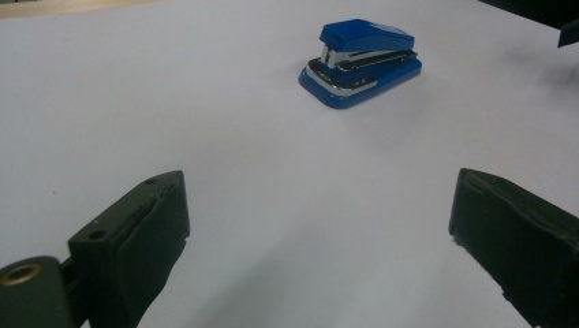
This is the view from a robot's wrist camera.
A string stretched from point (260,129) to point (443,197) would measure 134 millimeters.
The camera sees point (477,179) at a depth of 80 millimeters.
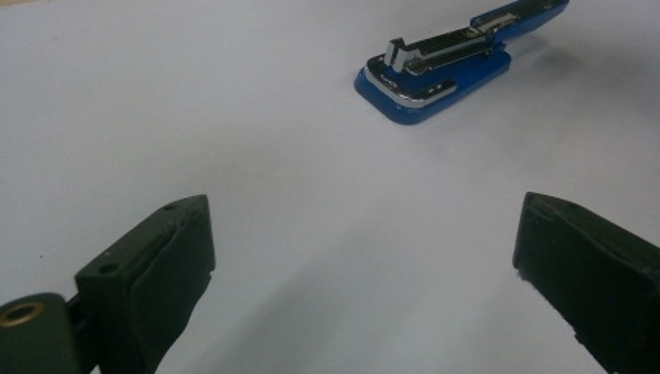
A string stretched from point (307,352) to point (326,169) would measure 94 millimeters.
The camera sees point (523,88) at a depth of 263 millimeters.
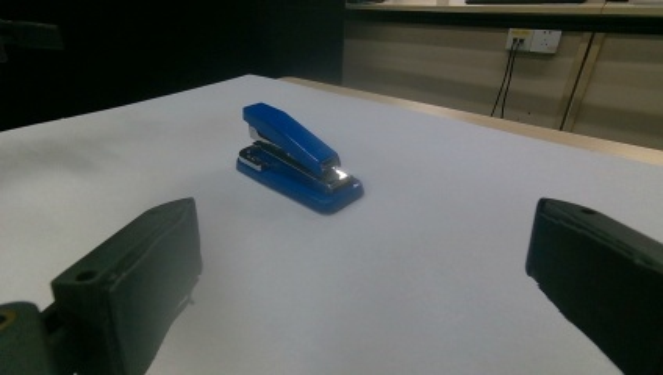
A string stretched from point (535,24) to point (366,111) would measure 1109 millimeters.
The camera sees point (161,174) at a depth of 336 millimeters.
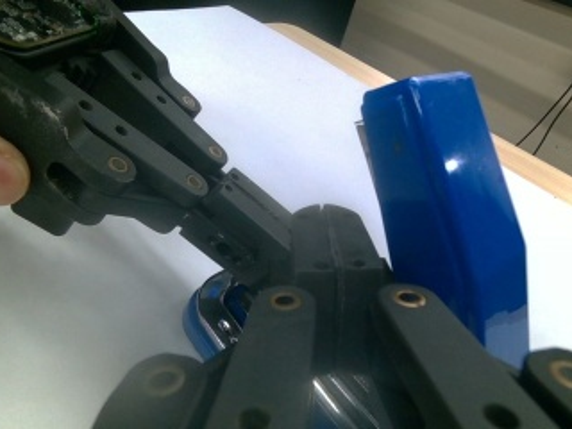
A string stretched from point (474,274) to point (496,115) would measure 1375 millimeters.
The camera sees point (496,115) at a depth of 1243 millimeters.
